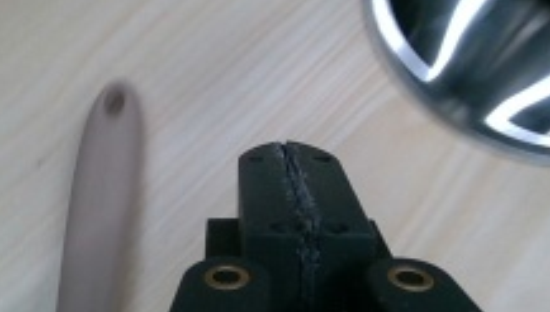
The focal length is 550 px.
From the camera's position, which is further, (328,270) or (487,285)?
(487,285)

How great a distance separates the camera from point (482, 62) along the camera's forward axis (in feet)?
0.742

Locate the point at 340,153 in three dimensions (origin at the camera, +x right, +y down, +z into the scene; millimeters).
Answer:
(25, -1, 216)

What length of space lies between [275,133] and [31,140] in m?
0.096

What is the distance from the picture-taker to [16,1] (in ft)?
0.774

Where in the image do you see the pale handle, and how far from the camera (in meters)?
(97,219), 0.198 meters

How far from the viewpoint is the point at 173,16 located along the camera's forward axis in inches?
9.31

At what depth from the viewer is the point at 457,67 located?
226 mm

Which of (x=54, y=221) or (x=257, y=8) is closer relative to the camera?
(x=54, y=221)

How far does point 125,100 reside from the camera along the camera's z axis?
0.217 meters

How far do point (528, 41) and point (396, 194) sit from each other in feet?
0.279

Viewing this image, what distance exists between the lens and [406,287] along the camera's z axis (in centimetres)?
7.3

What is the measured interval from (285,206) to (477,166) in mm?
149

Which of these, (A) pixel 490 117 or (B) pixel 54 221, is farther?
(A) pixel 490 117

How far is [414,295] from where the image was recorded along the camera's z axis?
2.82 inches

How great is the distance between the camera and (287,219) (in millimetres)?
85

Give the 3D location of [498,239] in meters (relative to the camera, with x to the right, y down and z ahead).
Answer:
(0.081, 0.031, 0.207)

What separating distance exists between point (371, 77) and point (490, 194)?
0.065 meters
